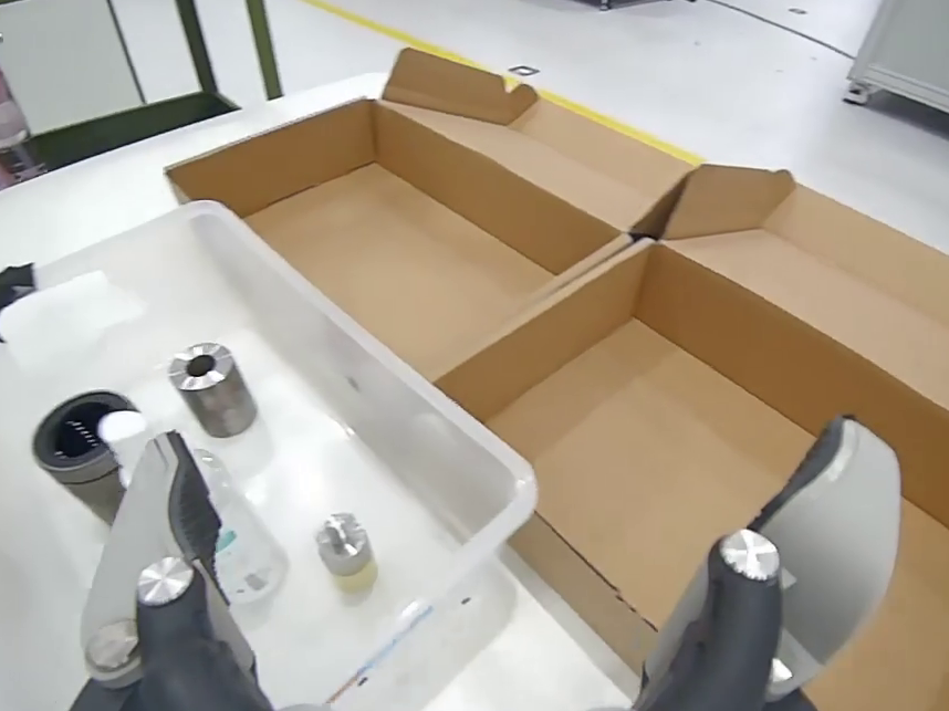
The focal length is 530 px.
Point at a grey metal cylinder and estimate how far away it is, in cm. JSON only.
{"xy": [206, 373], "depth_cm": 33.0}
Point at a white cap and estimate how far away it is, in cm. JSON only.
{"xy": [127, 434], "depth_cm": 18.3}
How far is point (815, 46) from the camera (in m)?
2.801
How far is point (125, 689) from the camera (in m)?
0.079
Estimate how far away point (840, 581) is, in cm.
7.9
